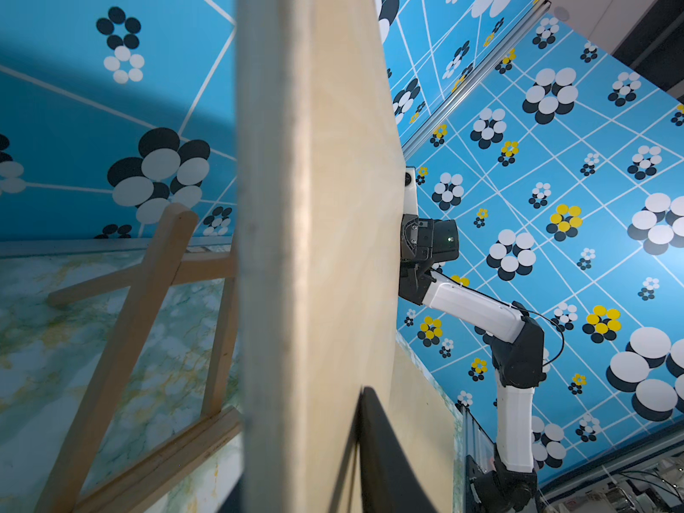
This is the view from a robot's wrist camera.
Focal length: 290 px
Along the tool axis, the small easel sits beyond the tool tip by 6.9 cm.
The gripper is lined up with the small easel once it moves 16.6 cm to the left and 21.0 cm down.
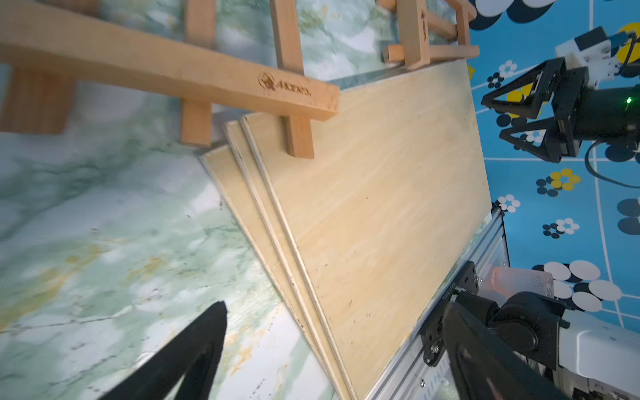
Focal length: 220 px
Along the tool axis, the small easel at (416, 20) sits beyond the tool tip by 30.3 cm.
The gripper is lined up with the small easel at (416, 20) once it moves 11.6 cm to the right and 14.1 cm up.
